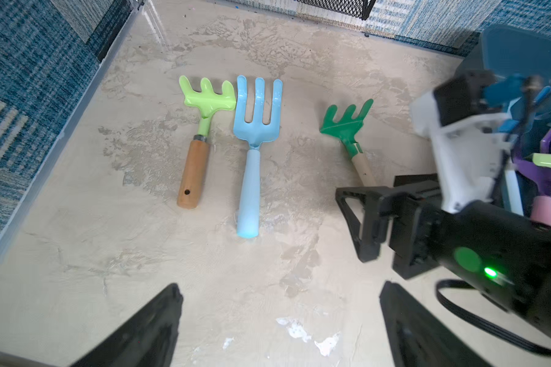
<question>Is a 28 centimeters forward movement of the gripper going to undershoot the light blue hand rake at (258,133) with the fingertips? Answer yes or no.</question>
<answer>No.</answer>
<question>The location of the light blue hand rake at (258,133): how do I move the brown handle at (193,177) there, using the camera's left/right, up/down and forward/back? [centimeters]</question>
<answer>Right by 7 centimeters, up by 6 centimeters, forward by 4 centimeters.</answer>
